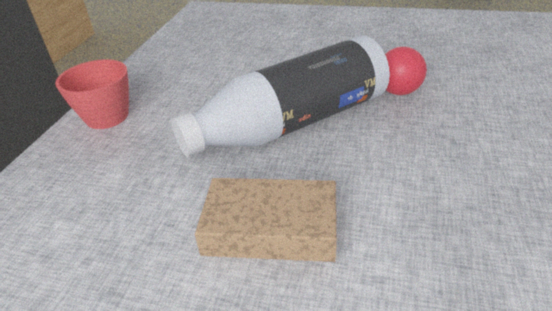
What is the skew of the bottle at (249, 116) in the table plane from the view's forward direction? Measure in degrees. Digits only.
61

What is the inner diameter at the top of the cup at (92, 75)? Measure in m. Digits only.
0.05

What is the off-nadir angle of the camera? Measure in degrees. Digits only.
51

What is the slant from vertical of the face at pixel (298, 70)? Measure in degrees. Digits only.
71

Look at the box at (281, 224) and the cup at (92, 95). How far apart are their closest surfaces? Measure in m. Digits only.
0.13

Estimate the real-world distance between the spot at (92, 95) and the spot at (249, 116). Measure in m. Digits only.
0.14

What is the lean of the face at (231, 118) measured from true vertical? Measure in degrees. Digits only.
31

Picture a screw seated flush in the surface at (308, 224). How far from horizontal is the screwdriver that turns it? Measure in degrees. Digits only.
90

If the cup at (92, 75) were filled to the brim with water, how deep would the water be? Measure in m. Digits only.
0.04

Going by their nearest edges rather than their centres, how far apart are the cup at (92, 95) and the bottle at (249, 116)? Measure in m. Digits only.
0.07

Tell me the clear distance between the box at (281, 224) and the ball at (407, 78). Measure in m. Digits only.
0.14

